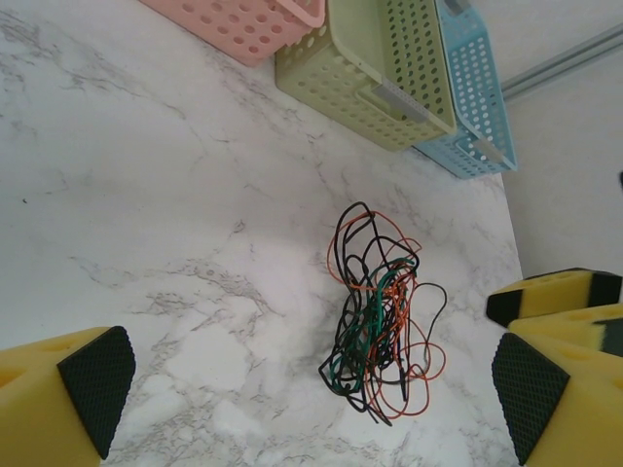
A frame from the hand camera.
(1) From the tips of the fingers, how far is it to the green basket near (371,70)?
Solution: 0.29 meters.
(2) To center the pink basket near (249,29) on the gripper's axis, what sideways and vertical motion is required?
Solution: Left 0.05 meters, up 0.07 meters.
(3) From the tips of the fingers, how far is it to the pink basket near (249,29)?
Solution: 0.28 meters.
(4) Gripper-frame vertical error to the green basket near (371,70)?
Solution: Up 0.04 meters.
